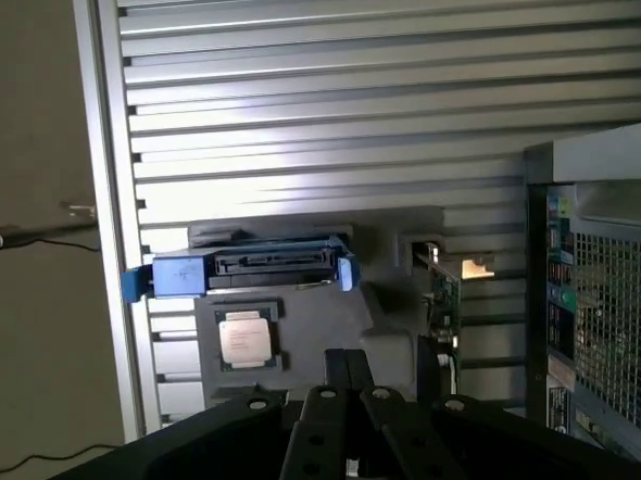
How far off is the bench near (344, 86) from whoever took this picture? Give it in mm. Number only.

357

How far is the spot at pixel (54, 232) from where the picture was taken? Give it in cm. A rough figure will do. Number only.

68

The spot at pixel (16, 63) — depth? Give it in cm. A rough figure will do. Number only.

125

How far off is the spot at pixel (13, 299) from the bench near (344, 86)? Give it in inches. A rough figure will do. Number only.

55

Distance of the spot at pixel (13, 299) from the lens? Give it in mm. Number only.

1306

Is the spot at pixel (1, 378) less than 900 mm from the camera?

Nope.

